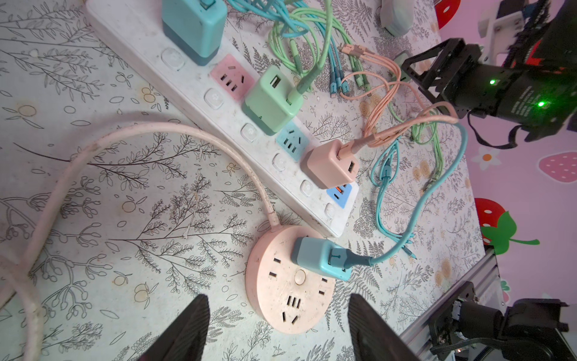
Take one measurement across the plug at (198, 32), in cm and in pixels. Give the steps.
Actual size ~ 5.0 cm
Edge pixels: (164, 32), (223, 32)
Apparent size = 223 - 164 = 59 px
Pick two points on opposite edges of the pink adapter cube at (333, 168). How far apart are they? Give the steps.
Actual size ~ 4.9 cm
Edge pixels: (314, 148), (347, 183)
Apparent size = sqrt((347 - 314)**2 + (183 - 148)**2) = 48 px
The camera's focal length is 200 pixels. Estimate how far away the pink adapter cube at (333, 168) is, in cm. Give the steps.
Depth = focal length * actual size / apparent size = 200 * 4.9 / 48 = 20.4 cm
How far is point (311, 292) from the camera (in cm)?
21.6
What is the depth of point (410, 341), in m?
0.341
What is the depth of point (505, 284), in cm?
57.7
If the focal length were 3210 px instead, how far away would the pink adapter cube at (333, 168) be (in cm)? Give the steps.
Depth = focal length * actual size / apparent size = 3210 * 4.9 / 48 = 327.7 cm
